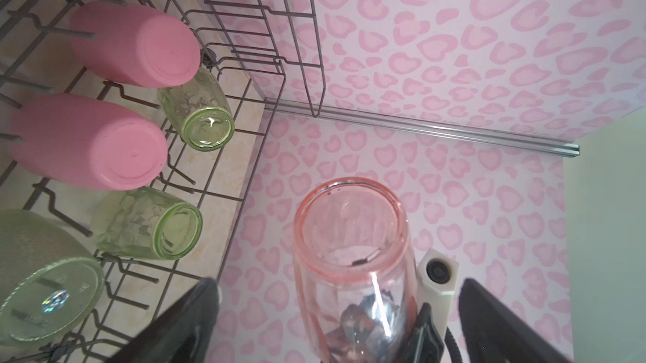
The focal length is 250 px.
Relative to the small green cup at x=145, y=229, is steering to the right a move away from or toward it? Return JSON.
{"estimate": "away from"}
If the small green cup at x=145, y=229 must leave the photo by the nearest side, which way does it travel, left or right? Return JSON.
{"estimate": "left"}
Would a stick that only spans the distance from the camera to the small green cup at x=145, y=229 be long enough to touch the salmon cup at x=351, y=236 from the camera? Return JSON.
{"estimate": "yes"}
